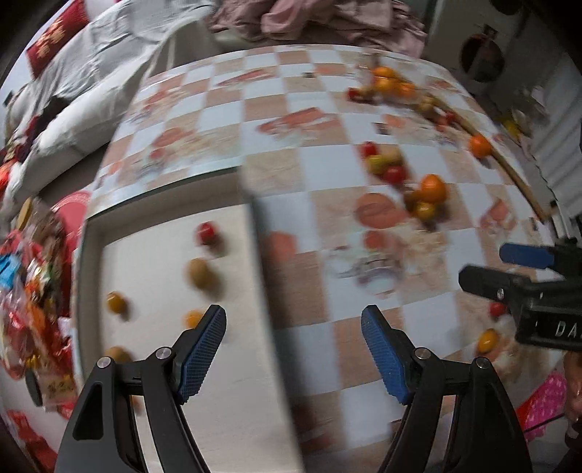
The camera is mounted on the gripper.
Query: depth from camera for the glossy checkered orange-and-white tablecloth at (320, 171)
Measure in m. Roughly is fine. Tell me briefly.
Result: Close to 0.23 m.
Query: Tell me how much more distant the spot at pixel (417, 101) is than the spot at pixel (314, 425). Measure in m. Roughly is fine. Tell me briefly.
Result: Looks like 0.12 m.
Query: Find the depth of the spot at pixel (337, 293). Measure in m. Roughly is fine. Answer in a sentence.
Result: That's 0.19 m.
